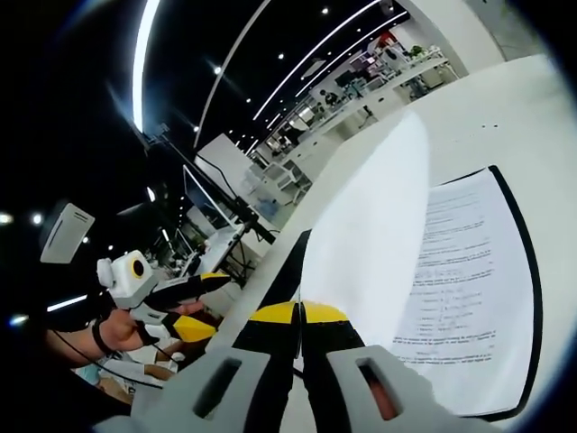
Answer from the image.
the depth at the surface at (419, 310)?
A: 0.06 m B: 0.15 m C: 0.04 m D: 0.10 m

B: 0.15 m

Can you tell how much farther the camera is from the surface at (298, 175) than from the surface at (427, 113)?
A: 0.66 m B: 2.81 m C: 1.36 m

B: 2.81 m

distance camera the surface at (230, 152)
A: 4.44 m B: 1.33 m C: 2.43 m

A: 4.44 m

